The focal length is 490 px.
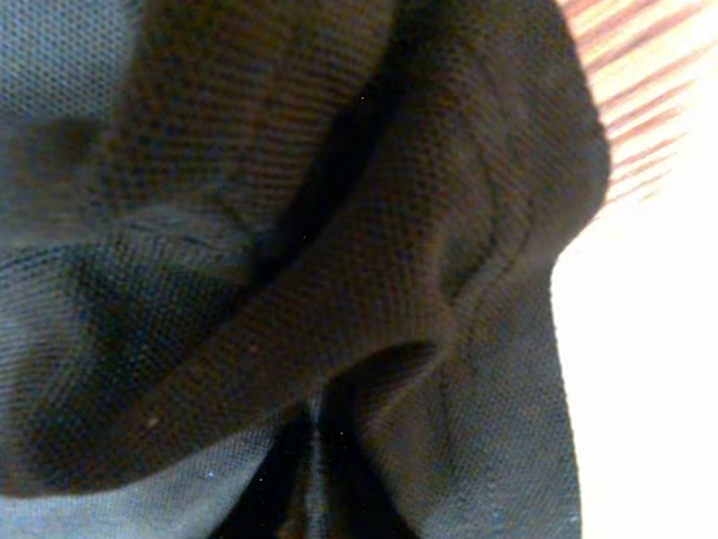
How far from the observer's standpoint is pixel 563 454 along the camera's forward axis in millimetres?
109

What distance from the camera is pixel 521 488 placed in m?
0.11

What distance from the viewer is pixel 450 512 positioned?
0.344 feet

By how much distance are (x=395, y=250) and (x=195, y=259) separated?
1.44 inches

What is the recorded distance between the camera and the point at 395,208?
3.29 inches

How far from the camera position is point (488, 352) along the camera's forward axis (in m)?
0.11

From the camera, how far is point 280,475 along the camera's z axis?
6.8 centimetres

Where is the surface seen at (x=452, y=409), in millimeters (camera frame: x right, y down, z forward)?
(19, 29, 103)

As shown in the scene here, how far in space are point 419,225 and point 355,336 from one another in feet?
0.07

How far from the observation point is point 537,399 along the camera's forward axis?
0.11 m

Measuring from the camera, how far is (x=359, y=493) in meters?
0.06

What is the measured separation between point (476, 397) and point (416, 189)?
4.8cm

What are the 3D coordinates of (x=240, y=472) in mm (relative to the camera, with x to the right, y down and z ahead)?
(-24, 41, 95)

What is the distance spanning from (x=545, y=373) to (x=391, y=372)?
37 millimetres

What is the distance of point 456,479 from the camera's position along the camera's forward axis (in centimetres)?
10.4

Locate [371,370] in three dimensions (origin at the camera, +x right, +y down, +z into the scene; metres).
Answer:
(0.002, 0.019, 0.092)
